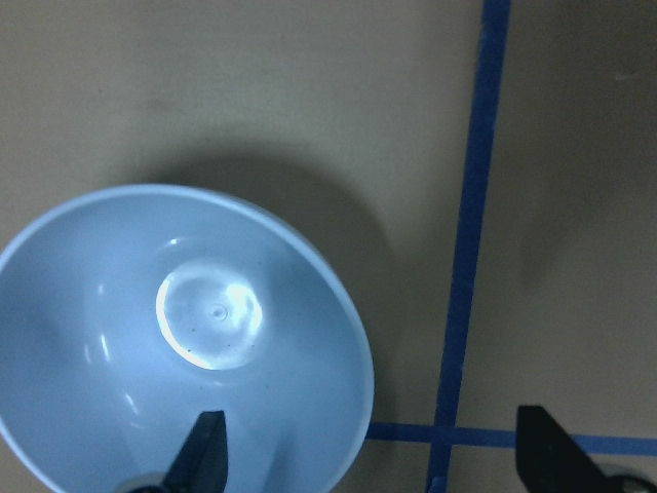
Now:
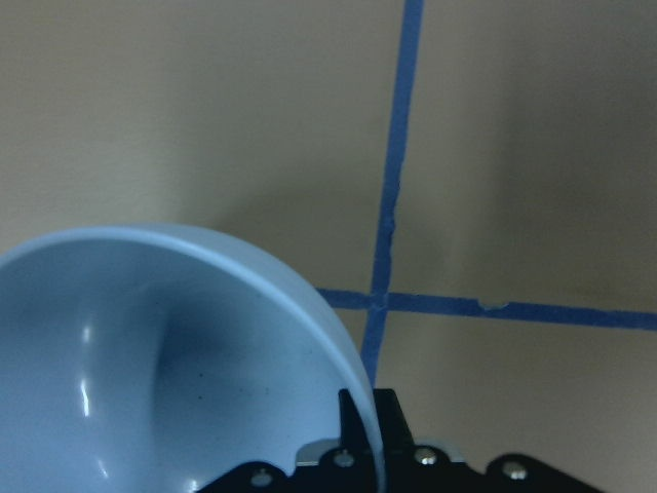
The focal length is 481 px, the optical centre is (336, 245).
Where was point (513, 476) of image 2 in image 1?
on the gripper
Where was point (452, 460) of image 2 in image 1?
on the gripper
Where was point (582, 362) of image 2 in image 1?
out of view
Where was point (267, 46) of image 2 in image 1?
out of view
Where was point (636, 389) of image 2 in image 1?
out of view
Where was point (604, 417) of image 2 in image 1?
out of view
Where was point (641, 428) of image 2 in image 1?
out of view
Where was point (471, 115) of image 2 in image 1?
out of view
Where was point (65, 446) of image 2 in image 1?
out of view
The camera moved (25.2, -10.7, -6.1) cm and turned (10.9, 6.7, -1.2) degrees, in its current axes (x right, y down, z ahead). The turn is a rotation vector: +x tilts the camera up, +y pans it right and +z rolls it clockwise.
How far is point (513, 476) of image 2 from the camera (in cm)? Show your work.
Match in image 1: it moves with the camera, so can't triangulate
Depth ≈ 10.7 cm
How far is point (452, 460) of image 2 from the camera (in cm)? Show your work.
Match in image 1: it moves with the camera, so can't triangulate
Depth ≈ 11.5 cm
